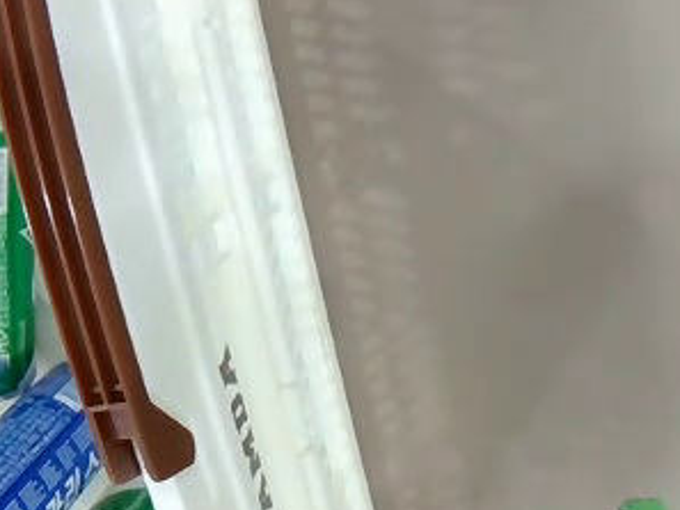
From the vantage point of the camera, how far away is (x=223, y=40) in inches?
11.79

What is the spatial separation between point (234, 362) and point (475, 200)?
0.480 ft

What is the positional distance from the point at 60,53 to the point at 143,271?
5.4 centimetres

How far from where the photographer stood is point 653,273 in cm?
35.5

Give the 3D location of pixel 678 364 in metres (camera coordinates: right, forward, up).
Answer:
(0.158, 0.363, -0.050)

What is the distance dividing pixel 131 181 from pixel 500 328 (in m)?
0.223

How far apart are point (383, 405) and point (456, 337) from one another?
0.162 feet

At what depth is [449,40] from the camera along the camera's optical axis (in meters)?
0.344

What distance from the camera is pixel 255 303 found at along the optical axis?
290 millimetres

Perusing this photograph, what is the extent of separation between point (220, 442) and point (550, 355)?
0.658ft

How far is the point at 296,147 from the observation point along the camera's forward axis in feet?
1.201

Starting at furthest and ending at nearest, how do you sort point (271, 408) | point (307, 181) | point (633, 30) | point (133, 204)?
point (307, 181) > point (633, 30) > point (271, 408) > point (133, 204)

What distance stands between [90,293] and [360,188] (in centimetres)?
20.5

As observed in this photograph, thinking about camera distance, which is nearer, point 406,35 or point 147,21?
point 147,21

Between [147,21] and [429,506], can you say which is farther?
[429,506]

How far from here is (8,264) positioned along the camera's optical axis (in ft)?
1.173

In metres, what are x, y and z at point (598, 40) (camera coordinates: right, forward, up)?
(0.109, 0.334, 0.092)

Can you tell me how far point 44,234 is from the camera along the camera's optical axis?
171 millimetres

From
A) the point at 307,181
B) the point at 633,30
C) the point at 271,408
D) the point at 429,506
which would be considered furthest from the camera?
the point at 429,506

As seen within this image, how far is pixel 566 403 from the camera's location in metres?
0.375

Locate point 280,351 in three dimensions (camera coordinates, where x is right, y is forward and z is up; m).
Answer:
(-0.022, 0.308, -0.036)

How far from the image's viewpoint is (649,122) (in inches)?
13.33

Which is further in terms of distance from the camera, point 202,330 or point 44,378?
point 44,378
